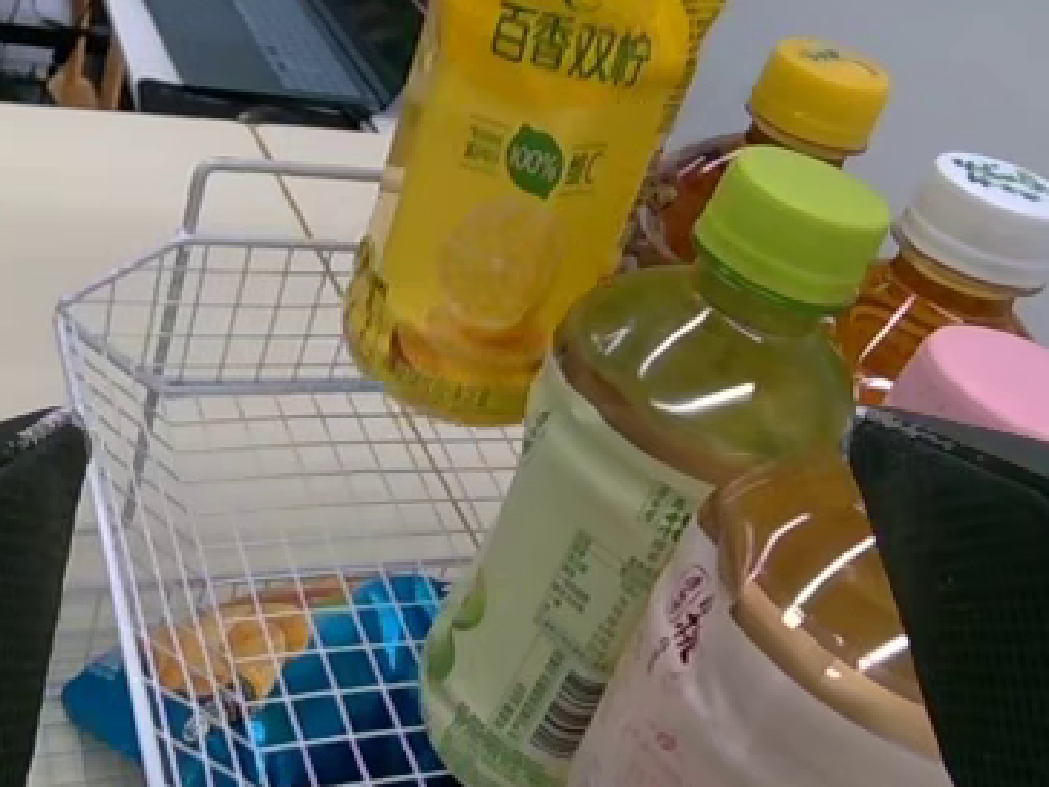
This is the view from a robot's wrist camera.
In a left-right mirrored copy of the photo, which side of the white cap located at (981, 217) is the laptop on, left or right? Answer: right
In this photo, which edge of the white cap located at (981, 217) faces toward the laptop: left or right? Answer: left
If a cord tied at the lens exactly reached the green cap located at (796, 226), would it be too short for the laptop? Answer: yes
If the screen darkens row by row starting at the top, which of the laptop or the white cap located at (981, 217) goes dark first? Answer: the laptop
